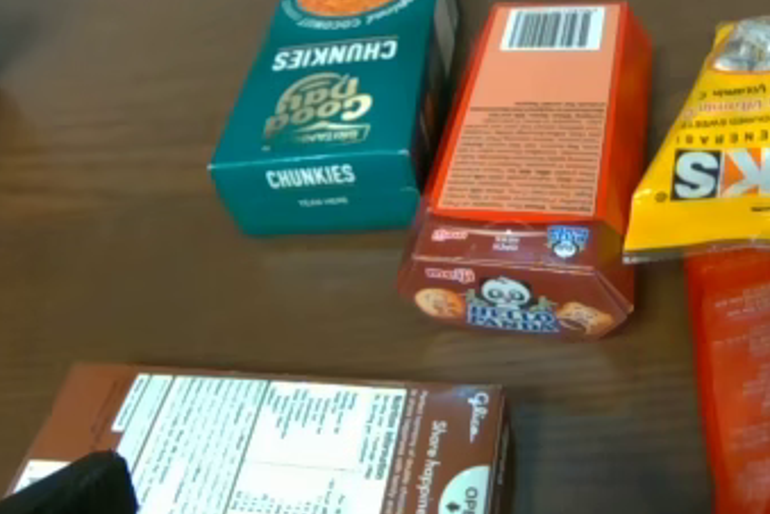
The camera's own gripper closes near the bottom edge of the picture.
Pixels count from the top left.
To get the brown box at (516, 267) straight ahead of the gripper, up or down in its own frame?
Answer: down
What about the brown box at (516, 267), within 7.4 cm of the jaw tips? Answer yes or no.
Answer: no
